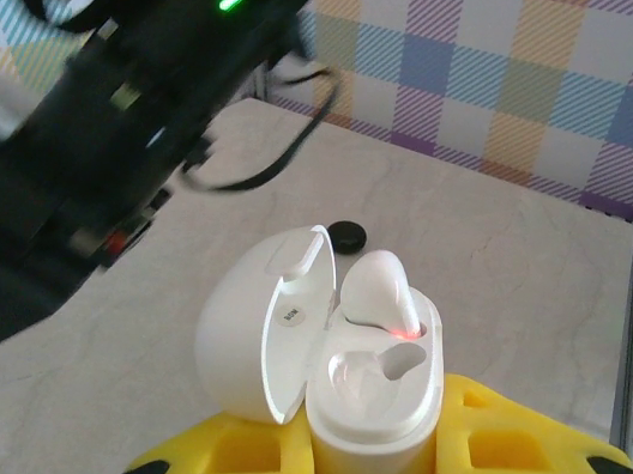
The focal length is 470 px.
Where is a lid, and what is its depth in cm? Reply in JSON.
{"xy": [263, 321], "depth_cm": 6.3}
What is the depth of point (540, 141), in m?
0.767
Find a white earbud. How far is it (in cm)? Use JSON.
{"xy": [377, 299], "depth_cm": 8.5}
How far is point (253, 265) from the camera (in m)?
0.074
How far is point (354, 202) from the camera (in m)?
0.650
